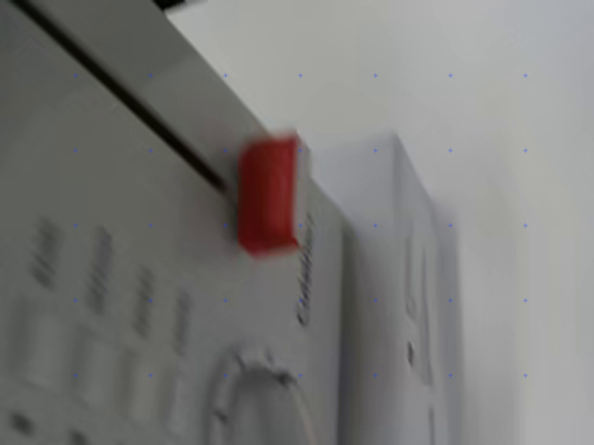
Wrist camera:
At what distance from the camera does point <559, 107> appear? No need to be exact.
The distance between the lens and point <559, 107> is 12 inches.

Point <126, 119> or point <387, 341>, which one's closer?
Between point <126, 119> and point <387, 341>, the nearer to the camera turns out to be point <126, 119>.

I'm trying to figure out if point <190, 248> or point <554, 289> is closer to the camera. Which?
Of point <190, 248> and point <554, 289>, the shallower in depth is point <190, 248>.

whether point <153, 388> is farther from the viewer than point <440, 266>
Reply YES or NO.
NO

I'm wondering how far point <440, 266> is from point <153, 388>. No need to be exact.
Going straight from point <153, 388> to point <440, 266> covers 8 inches.

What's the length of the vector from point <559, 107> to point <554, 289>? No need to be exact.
The vector from point <559, 107> to point <554, 289> has a length of 4 inches.

